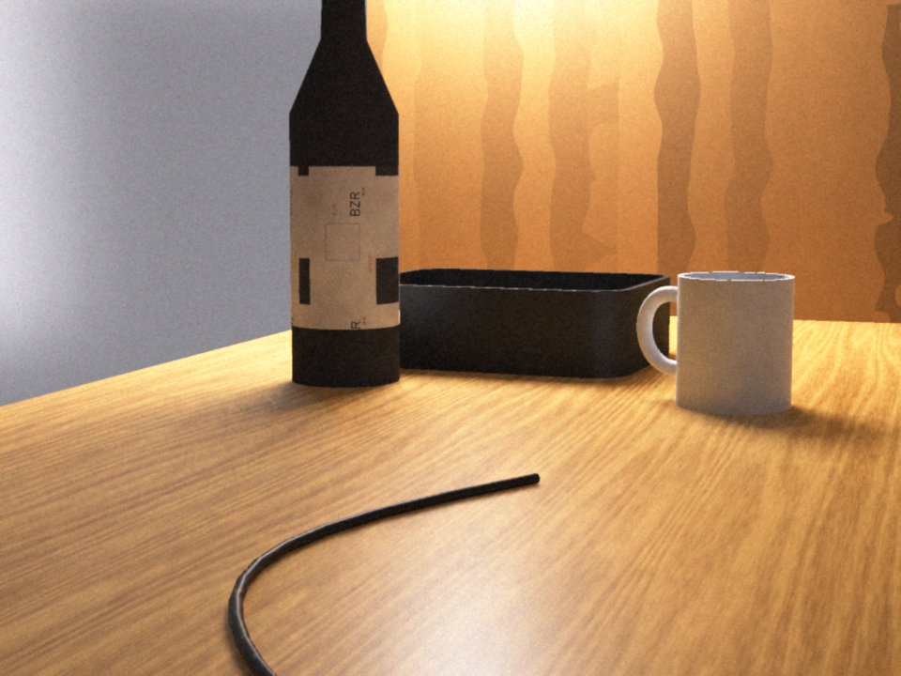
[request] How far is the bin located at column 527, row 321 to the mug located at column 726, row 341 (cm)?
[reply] 20.3 cm
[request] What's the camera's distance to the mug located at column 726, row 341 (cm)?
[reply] 94.2 cm
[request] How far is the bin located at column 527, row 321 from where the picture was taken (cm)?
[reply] 111.0 cm
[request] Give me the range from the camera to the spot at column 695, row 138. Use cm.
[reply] 150.7 cm
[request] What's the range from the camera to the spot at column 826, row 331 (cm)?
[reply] 139.6 cm
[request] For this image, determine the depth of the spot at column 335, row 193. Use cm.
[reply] 103.8 cm
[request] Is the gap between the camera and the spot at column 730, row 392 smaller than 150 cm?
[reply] yes
